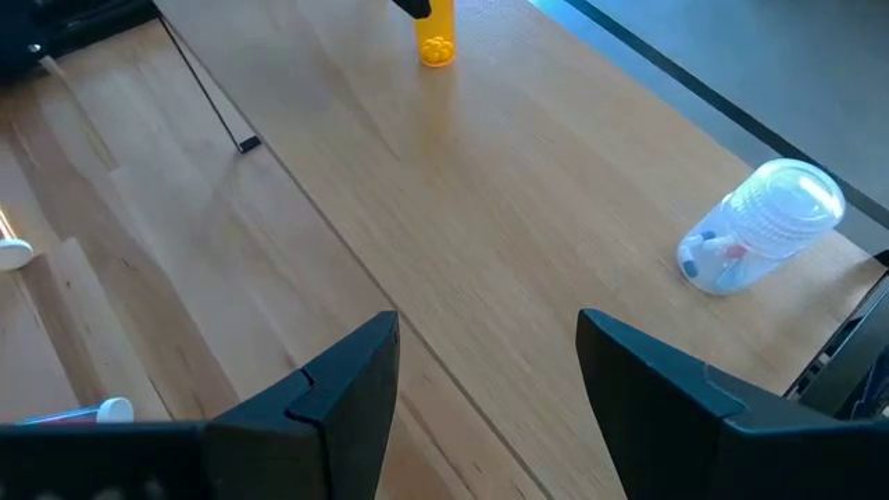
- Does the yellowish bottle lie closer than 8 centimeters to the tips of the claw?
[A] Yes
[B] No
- B
